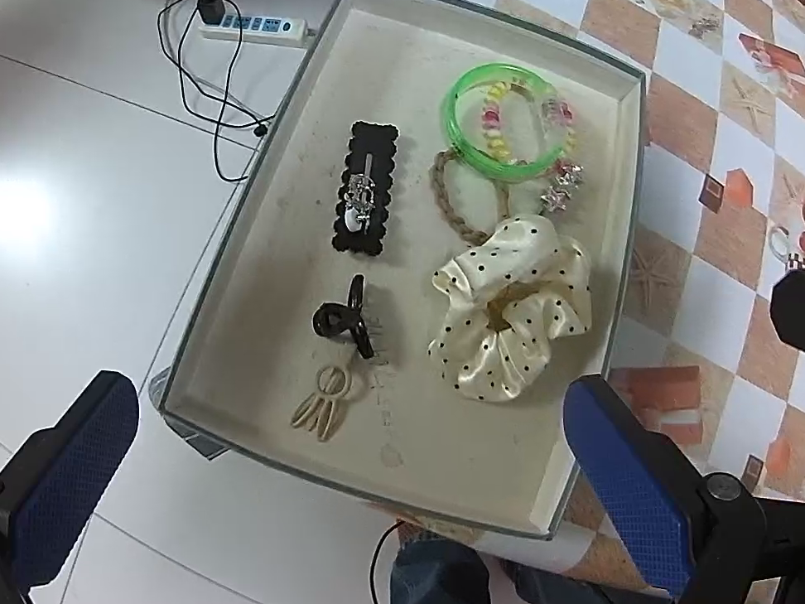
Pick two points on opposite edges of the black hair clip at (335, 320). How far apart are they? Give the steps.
Real size ~ 2.6 cm
Endpoints: (312, 324), (362, 316)
Apparent size = sqrt((362 - 312)**2 + (324 - 316)**2) = 51 px
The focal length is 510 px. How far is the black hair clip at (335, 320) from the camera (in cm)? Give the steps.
Distance = focal length * real size / apparent size = 510 * 2.6 / 51 = 26.0 cm
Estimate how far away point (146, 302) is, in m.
0.855
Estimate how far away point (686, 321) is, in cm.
27.8
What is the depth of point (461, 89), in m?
0.300
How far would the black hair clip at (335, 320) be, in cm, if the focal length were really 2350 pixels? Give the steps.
Distance = focal length * real size / apparent size = 2350 * 2.6 / 51 = 119.8 cm
